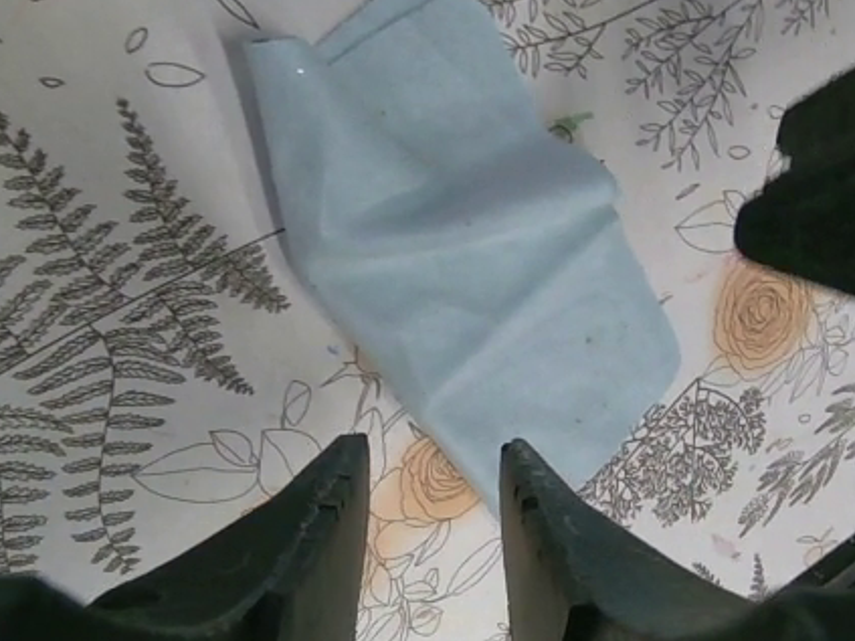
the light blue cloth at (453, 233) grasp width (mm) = 66
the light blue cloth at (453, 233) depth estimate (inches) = 6.6
